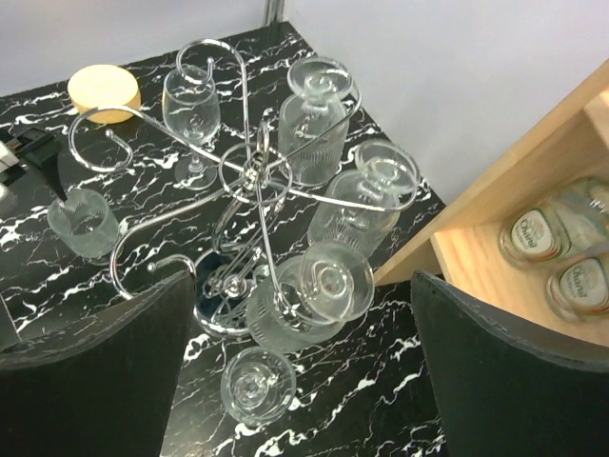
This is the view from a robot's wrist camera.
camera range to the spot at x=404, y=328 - 602 millimetres
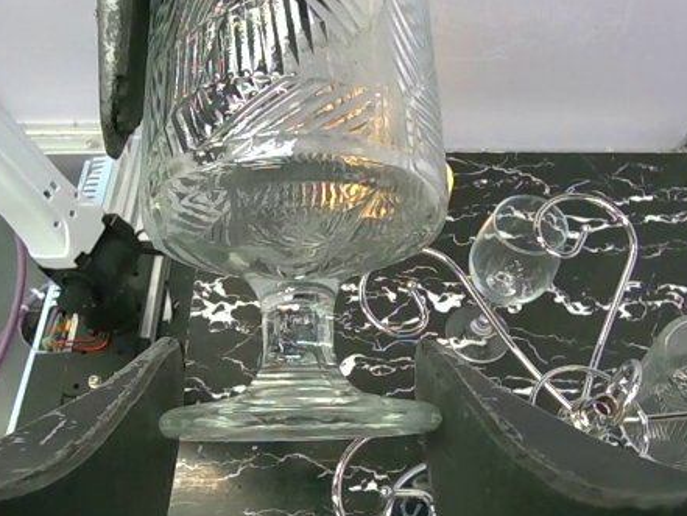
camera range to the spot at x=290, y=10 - 117 millimetres
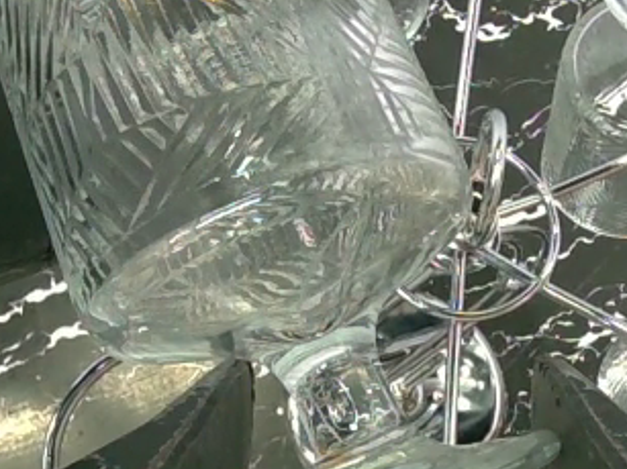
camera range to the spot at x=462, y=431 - 504 millimetres
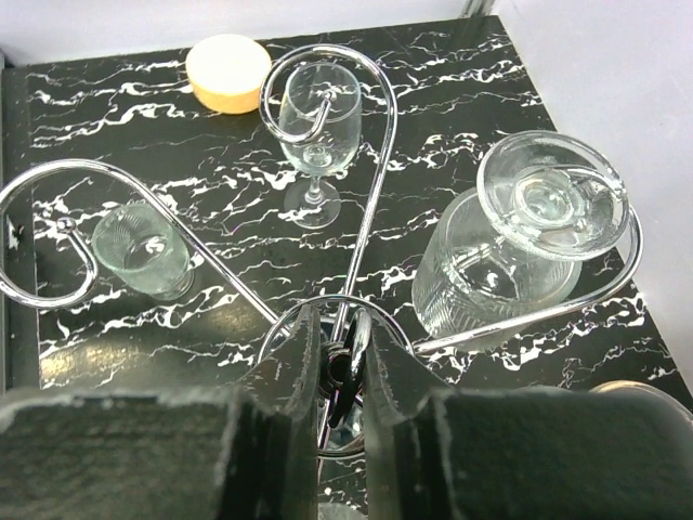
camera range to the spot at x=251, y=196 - 528 millimetres
